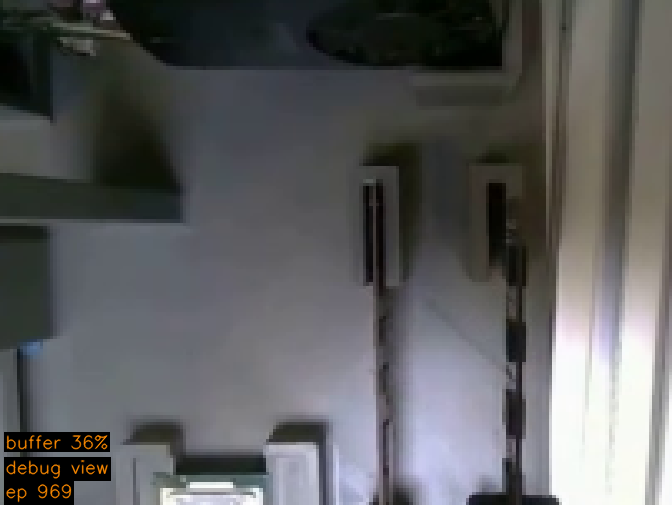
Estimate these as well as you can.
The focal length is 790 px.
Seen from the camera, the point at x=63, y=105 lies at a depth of 0.27 m.
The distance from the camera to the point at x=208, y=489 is 0.25 m.
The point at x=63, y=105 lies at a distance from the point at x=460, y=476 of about 0.17 m.
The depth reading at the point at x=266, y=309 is 0.26 m.
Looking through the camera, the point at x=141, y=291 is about 0.26 m away.
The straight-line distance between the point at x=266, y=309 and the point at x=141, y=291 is 0.04 m.
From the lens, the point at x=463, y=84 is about 0.24 m away.
